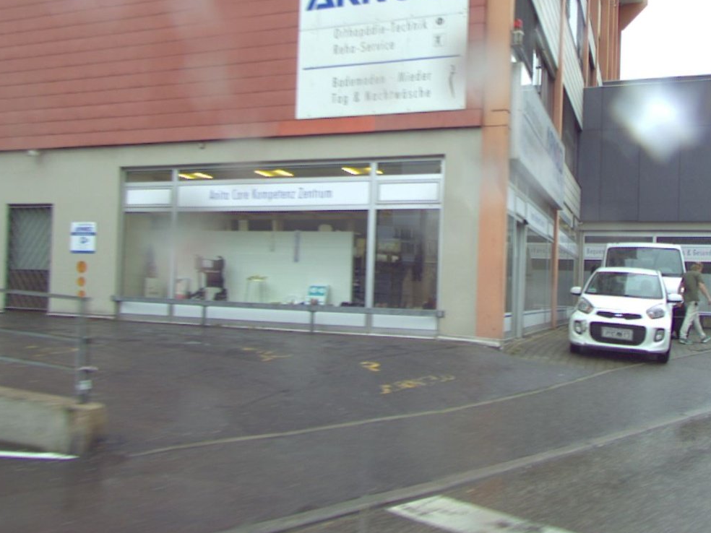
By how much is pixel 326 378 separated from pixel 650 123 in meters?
19.5

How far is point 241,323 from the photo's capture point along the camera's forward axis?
12995mm

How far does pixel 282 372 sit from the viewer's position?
345 inches

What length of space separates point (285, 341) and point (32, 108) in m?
8.13

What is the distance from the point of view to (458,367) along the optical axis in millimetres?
9440

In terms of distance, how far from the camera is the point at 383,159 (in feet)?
39.6

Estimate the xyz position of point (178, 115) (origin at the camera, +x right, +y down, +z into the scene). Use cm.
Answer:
(-330, -270, 1346)

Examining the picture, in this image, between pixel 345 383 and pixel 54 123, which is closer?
pixel 345 383

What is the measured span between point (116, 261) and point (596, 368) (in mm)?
9045

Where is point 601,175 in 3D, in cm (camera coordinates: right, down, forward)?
(844, -301, 2456)

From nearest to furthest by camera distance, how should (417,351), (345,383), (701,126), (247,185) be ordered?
(345,383) < (417,351) < (247,185) < (701,126)

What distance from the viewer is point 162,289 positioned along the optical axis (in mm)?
14504

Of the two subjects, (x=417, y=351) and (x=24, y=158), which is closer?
(x=417, y=351)

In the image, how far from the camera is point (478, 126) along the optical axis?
11390 mm

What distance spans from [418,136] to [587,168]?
14.8 metres

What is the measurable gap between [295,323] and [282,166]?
2.70 m

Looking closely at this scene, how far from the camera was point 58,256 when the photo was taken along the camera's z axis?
47.7 feet

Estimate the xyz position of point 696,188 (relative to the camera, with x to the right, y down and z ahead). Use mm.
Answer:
(11186, -2476, 23372)

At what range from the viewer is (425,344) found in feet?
35.3

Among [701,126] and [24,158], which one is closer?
[24,158]

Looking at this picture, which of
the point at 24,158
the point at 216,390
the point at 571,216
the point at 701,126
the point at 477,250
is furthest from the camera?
the point at 701,126

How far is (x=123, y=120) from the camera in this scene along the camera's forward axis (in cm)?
1395

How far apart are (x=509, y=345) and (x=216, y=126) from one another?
642cm
